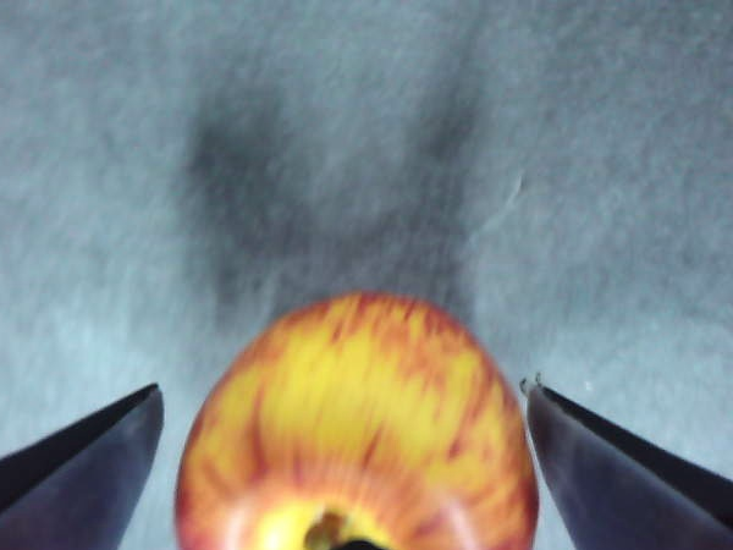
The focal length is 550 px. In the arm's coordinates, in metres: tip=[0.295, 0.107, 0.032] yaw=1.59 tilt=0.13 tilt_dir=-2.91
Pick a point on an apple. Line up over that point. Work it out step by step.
Apple: at (354, 440)
Spot straight below the gripper: (351, 398)
Error right in the image: about 0.001 m
Error up in the image: about 0.011 m (measured parallel to the ground, though from here the point appears below the landing spot)
Image right, in the arm's axes = (cos(yaw), sin(yaw)) = (cos(1.59), sin(1.59)) = (-0.019, 1.000)
Image up, in the arm's axes = (-sin(yaw), cos(yaw)) = (-1.000, -0.019)
Move = error right * image right + error up * image up = 0.001 * (-0.019, 1.000) + 0.011 * (-1.000, -0.019) = (-0.011, 0.001) m
New position = tip + move = (0.295, 0.107) + (-0.011, 0.001) = (0.284, 0.108) m
Distance to move = sqrt((-0.011)^2 + 0.001^2) = 0.011 m
Lined up before the move (within 0.02 m)? 0.011 < 0.02, so yes
